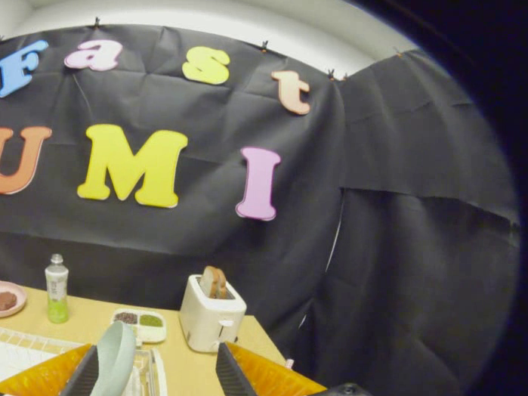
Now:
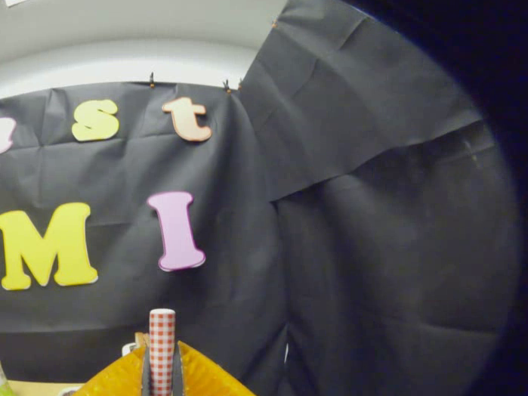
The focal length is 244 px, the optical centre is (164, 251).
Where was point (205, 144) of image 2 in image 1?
[302, 118]
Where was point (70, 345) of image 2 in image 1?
[128, 264]
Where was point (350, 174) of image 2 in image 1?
[418, 198]
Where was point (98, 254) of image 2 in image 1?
[183, 183]
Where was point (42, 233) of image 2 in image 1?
[134, 151]
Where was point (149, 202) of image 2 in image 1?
[243, 151]
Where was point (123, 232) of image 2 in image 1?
[211, 170]
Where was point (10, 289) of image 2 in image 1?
[85, 197]
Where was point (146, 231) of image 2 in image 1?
[232, 175]
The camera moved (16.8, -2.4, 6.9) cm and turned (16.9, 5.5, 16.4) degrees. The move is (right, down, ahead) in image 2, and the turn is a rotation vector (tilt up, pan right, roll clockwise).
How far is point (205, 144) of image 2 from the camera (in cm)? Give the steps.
In image 1: (302, 118)
Lens distortion: too large to triangulate
Depth ≈ 91.1 cm
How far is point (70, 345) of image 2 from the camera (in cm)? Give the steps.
In image 1: (128, 264)
Lens distortion: too large to triangulate
Depth ≈ 73.3 cm
